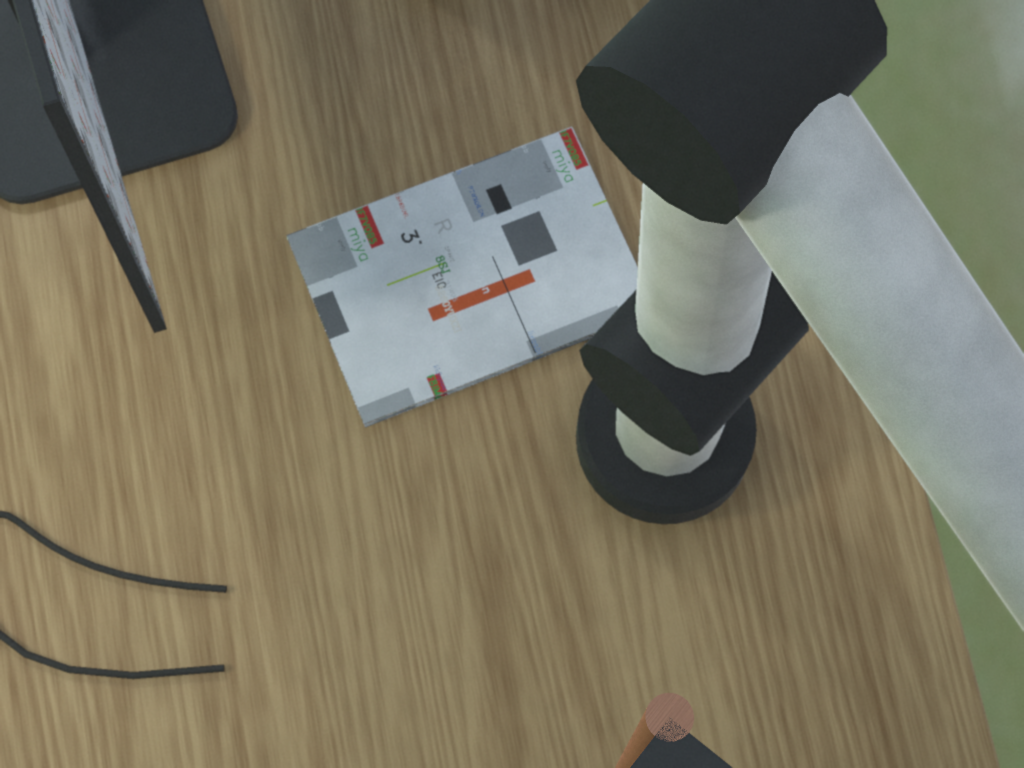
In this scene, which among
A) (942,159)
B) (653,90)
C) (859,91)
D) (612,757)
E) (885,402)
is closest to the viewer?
(653,90)

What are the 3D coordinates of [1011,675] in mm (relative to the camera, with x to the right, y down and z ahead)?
(446, 261, 1789)

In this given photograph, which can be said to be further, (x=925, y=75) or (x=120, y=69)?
(x=925, y=75)

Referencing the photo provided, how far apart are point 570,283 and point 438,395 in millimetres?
112

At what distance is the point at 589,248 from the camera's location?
4.241 feet

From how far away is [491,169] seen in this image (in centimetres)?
130.8

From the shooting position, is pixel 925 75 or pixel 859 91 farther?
pixel 859 91

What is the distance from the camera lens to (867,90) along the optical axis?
1902 millimetres

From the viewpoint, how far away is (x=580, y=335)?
4.183 feet

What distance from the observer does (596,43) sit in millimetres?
1347

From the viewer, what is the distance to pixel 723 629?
122.9cm

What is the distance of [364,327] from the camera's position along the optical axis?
127.5 centimetres

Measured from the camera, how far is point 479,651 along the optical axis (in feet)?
4.013

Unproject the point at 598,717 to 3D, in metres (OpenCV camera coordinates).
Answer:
(0.052, 0.202, 1.212)

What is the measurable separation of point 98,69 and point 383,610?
41.0 cm

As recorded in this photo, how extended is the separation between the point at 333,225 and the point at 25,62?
0.237 metres

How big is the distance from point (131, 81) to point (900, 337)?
0.692 meters
